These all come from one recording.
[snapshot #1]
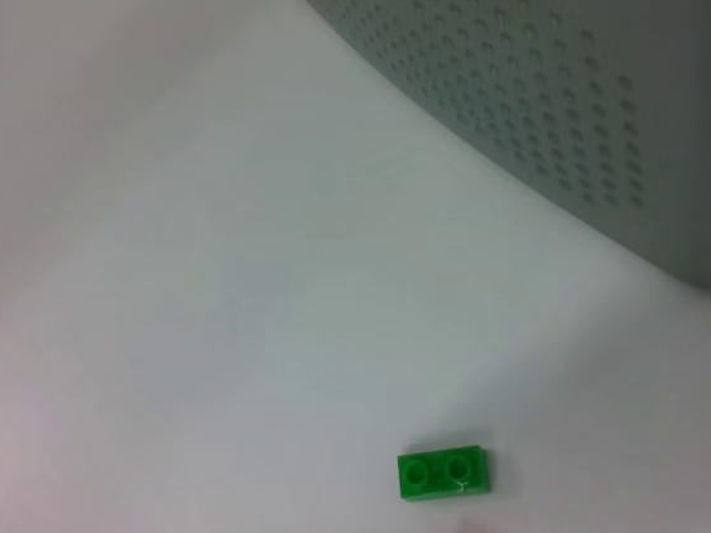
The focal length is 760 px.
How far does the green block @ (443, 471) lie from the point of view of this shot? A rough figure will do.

~28 cm

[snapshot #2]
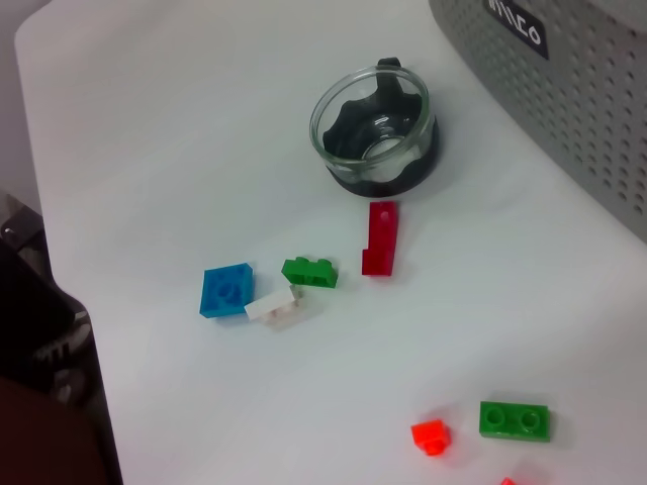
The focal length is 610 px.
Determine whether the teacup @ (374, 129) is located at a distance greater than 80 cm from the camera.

no

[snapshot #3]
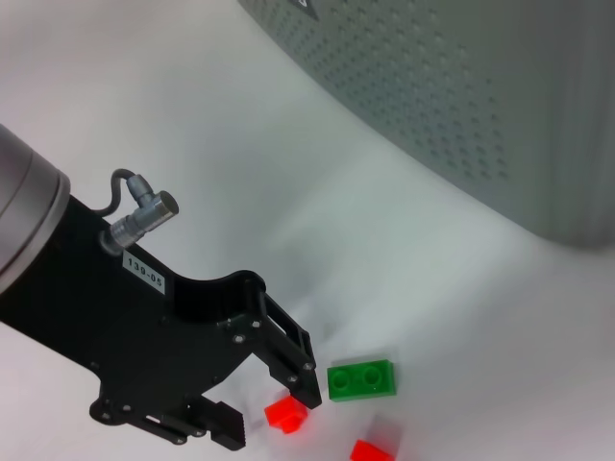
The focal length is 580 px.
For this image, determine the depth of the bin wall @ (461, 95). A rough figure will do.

~21 cm

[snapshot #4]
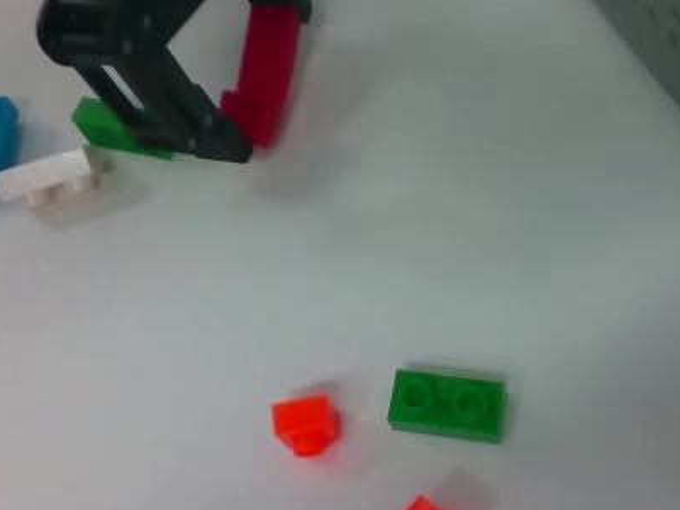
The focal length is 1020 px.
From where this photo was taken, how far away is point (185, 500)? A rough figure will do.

~30 cm

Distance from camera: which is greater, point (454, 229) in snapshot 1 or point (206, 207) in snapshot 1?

point (206, 207) in snapshot 1

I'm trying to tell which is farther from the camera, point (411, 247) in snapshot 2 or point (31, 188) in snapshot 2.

point (31, 188) in snapshot 2

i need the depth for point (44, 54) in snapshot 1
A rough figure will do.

~47 cm

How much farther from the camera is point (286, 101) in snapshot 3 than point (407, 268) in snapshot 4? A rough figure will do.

6 cm

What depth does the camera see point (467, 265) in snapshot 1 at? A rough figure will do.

~31 cm

